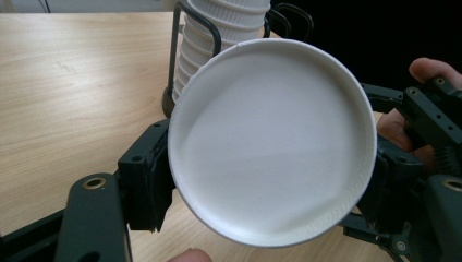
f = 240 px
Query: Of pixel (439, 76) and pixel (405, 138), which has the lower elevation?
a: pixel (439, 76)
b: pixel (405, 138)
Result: b
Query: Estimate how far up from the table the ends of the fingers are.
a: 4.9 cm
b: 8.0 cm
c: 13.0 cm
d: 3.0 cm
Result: c
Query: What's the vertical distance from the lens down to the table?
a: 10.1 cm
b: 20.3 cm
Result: b
